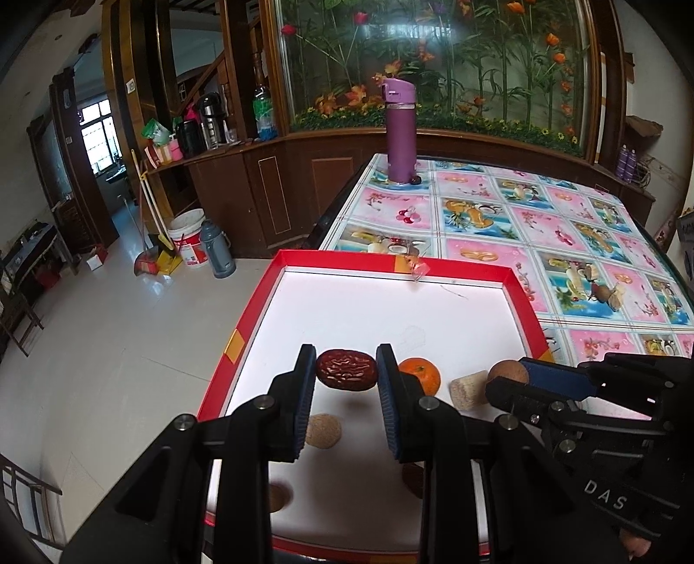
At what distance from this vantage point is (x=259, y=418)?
69 millimetres

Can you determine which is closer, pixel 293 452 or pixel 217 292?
pixel 293 452

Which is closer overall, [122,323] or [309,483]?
[309,483]

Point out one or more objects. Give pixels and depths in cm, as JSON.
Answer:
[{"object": "red date", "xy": [345, 370], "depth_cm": 10.7}, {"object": "red tray", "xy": [393, 261], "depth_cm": 27.0}]

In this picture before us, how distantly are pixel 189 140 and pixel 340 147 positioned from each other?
87.8 cm

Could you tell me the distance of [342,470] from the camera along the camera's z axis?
0.464ft

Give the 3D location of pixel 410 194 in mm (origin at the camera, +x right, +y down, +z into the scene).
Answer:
(125, -170, 468)

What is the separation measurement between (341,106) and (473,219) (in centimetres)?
112.0

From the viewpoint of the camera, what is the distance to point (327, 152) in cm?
126.3

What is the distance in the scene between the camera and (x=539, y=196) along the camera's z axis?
458mm

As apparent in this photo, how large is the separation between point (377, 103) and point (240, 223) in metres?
1.031

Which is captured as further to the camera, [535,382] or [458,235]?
[458,235]

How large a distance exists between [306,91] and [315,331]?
1.403 metres

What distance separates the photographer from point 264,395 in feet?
0.261

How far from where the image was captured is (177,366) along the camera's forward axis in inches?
41.94

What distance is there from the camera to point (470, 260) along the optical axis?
0.310 meters

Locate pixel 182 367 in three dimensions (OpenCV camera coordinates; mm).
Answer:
(-770, 389, 1063)

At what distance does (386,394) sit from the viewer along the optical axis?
0.088m
